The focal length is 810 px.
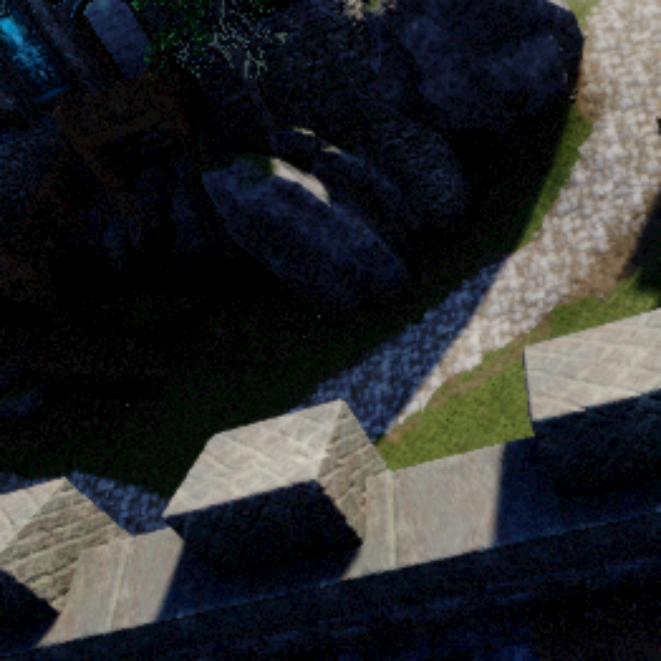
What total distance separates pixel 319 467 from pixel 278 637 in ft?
6.44

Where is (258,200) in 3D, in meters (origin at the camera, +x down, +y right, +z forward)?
(-3.77, -2.01, 23.23)

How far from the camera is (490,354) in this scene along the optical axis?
2270cm

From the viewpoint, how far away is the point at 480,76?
23.8 m

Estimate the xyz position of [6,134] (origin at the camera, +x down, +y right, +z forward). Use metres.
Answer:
(-6.72, -11.00, 27.89)

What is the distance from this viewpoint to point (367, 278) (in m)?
25.6

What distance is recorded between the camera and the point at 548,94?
25.0 meters

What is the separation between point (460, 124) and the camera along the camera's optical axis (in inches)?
996

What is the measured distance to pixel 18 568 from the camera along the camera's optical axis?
7215 millimetres

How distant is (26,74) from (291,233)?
10.5 meters

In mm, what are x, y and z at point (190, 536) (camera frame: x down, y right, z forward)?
(1654, -1115, 6606)

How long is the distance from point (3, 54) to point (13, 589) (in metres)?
23.0

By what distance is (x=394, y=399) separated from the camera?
75.7ft

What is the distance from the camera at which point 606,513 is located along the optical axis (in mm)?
5959

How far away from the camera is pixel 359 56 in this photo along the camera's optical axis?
2461 centimetres

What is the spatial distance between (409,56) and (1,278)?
1503cm
